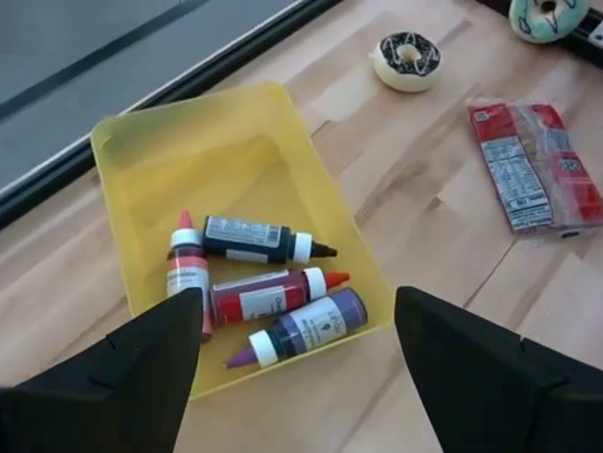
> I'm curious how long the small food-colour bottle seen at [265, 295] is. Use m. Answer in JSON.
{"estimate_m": 0.122}
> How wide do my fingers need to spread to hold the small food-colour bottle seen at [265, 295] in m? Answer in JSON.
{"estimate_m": 0.032}
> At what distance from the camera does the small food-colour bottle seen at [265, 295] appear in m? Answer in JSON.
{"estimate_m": 0.330}
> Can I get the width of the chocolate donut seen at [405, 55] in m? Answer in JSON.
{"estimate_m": 0.079}
